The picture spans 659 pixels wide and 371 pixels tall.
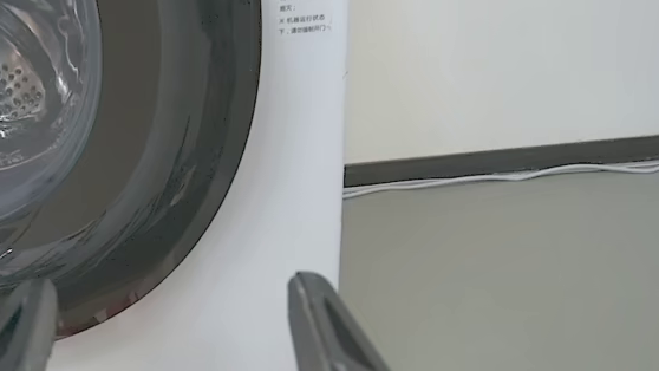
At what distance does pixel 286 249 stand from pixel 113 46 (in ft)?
0.693

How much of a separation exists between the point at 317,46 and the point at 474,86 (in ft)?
2.128

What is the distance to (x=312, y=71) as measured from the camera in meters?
0.412

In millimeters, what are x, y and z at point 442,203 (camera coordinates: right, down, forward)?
(177, 31, 1053)

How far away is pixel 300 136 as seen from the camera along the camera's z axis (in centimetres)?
43.3

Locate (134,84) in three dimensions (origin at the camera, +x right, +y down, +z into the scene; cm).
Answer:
(-12.7, -6.9, 37.1)

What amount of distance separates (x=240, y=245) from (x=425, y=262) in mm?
491

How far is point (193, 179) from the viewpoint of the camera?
407 millimetres

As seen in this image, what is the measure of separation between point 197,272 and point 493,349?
0.432m

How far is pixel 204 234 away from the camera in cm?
45.5

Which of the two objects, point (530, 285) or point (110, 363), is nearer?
point (110, 363)

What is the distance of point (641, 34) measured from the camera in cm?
101.0

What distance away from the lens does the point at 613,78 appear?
3.420 feet

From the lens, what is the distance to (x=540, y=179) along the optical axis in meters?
1.122

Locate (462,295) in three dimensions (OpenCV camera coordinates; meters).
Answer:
(0.170, 0.148, 0.844)

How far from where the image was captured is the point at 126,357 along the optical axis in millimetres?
501

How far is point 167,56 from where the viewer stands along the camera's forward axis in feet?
1.200

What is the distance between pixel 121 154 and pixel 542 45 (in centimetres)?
76.9

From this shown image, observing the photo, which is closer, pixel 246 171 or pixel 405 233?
pixel 246 171

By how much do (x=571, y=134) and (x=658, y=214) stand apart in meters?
0.174

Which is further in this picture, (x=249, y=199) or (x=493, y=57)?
(x=493, y=57)
